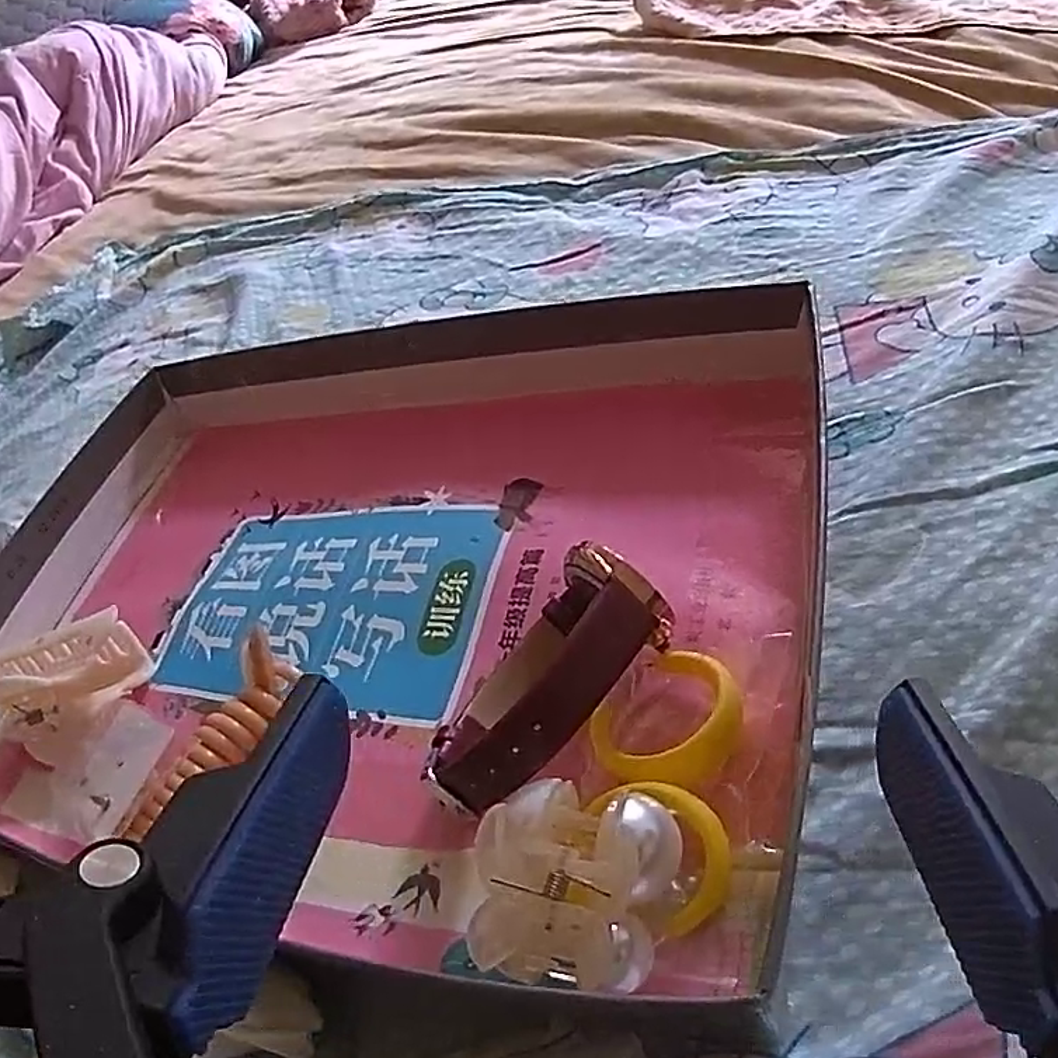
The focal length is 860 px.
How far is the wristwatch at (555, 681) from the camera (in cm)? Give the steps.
Real size ≈ 6.8 cm
Edge pixels: (463, 806), (638, 571)
Size in the image = sqrt((638 - 463)^2 + (806 - 571)^2) = 293 px
Distance = focal length * real size / size in the image = 860 * 6.8 / 293 = 20.0 cm
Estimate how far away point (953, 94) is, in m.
0.47
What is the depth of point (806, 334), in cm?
28.7
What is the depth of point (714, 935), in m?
0.16
